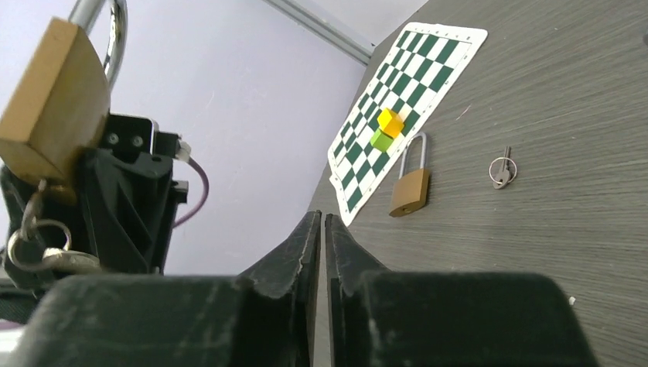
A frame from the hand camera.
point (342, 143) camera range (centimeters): 73.6
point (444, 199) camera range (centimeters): 34.7
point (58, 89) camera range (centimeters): 11.4
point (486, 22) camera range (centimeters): 42.5
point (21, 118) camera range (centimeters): 10.5
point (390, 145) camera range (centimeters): 51.4
